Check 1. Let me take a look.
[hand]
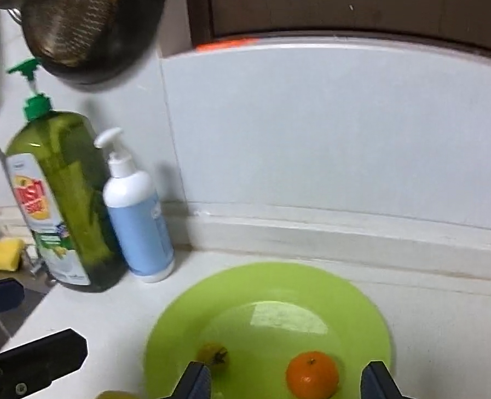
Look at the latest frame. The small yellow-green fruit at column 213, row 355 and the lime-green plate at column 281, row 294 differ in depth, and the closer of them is the small yellow-green fruit.
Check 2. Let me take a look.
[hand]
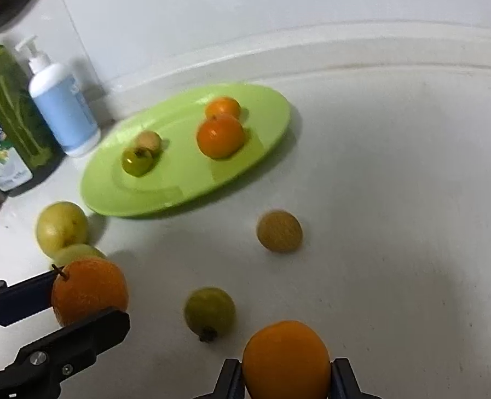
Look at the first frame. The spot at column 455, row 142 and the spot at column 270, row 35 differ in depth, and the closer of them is the spot at column 455, row 142.
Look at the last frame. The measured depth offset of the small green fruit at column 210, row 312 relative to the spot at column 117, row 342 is 3.4 cm.
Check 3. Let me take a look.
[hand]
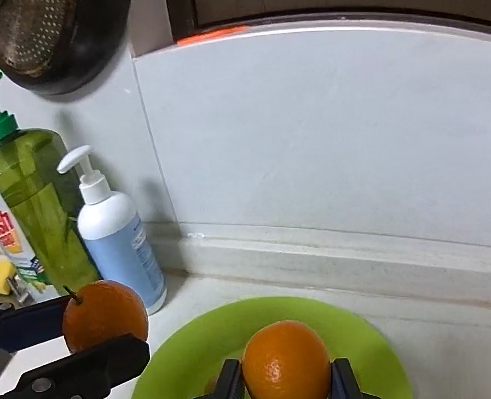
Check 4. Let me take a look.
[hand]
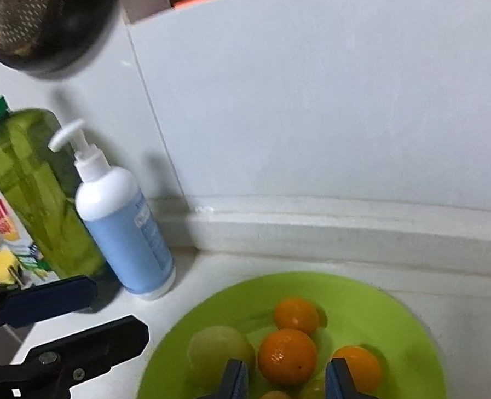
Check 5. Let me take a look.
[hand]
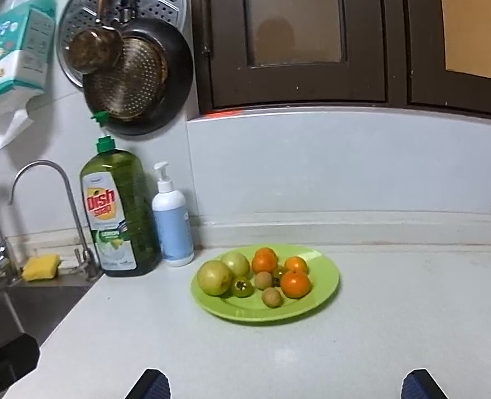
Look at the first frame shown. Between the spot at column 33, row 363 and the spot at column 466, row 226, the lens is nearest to the spot at column 33, row 363.
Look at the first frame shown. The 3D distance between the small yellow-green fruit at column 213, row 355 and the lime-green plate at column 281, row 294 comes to 10.9 cm.
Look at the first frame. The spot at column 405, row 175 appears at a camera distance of 33.1 cm.
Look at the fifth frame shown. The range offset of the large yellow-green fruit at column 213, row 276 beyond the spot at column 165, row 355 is 8.7 cm.
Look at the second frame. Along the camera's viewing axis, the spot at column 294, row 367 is 9.5 cm out.
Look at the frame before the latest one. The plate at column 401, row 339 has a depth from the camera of 20.6 cm.
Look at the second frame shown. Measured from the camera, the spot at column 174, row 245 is 24.2 cm away.
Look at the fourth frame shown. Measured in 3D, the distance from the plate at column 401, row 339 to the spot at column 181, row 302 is 20.5 cm.
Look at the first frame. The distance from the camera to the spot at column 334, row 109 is 32.6 cm.
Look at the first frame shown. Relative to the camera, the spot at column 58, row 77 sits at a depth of 40.1 cm.
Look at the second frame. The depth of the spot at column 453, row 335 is 14.0 cm.
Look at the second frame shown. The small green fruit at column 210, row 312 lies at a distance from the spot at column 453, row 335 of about 12.9 cm.
